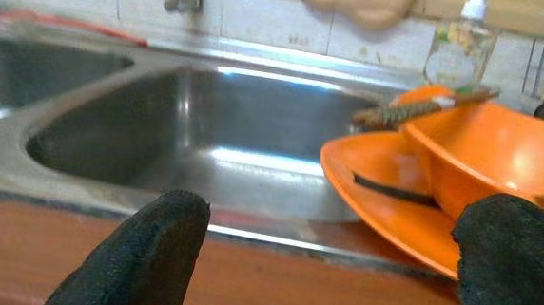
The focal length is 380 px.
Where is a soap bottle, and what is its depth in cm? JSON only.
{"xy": [463, 41], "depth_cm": 48.9}
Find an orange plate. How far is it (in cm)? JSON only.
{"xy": [381, 157], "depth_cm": 31.3}
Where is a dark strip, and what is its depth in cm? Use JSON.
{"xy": [406, 195], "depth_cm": 27.5}
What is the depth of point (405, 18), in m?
0.606
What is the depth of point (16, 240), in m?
0.199
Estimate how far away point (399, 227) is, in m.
0.223
